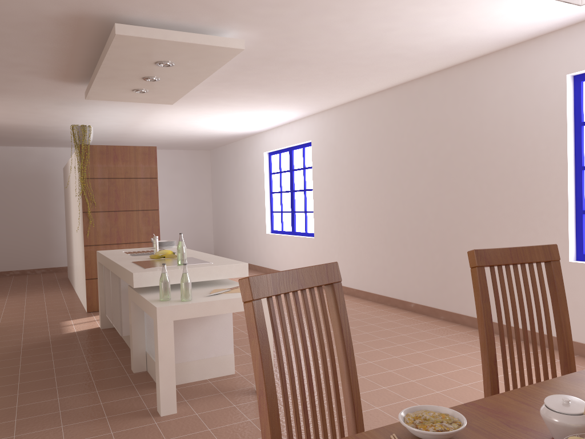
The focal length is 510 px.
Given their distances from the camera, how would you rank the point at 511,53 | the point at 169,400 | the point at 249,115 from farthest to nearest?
the point at 249,115
the point at 511,53
the point at 169,400

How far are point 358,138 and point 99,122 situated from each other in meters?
3.82

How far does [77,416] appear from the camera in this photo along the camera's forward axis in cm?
302

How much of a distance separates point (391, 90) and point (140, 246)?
356cm

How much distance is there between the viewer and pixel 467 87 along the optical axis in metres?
4.75

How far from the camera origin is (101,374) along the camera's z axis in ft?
12.4

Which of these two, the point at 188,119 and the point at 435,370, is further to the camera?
the point at 188,119

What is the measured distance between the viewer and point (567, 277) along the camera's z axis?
3.93m

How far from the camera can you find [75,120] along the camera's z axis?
716 cm

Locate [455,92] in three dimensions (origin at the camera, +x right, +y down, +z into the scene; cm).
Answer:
(157, -122, 488)

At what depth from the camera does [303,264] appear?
7803mm

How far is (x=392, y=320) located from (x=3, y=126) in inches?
246

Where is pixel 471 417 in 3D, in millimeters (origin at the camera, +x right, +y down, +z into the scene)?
(396, 439, 1124)

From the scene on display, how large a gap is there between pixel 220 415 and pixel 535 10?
3362mm

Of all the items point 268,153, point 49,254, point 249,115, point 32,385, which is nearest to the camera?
point 32,385

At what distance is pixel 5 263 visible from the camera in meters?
9.76

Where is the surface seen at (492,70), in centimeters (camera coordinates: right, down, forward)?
(177, -132, 448)

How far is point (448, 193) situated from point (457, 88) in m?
1.01

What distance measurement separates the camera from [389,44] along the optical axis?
13.6 ft

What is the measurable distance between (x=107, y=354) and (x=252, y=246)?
5.41 m

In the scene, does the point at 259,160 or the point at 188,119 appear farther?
the point at 259,160

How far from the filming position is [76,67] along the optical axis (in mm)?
4505

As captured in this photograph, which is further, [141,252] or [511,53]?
[141,252]
